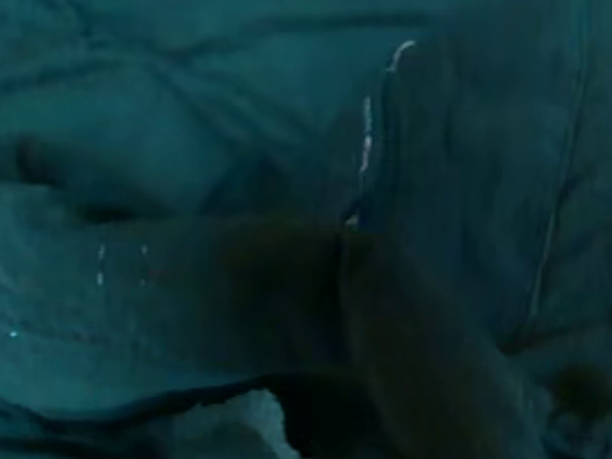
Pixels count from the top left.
**What is the depth value of the point at [99, 453]?
a. 118mm
b. 275mm
c. 421mm
d. 180mm**
b. 275mm

**Please report the distance between the lens and the point at [448, 154].
a. 1818mm
b. 947mm
c. 257mm
d. 494mm**
c. 257mm

**Estimate the distance from the camera to the point at [567, 14].
a. 242mm
b. 110mm
c. 50mm**
a. 242mm

**Please report the distance between the lens and the point at [250, 151].
a. 2626mm
b. 271mm
c. 578mm
d. 1232mm**
b. 271mm

**Depth reading at the point at [277, 154]?
a. 577mm
b. 271mm
c. 127mm**
b. 271mm

**Let me know the depth of the point at [154, 90].
a. 271mm
b. 127mm**
a. 271mm

**Camera-to-point at [313, 172] range?
a. 142mm
b. 75mm
c. 269mm**
c. 269mm

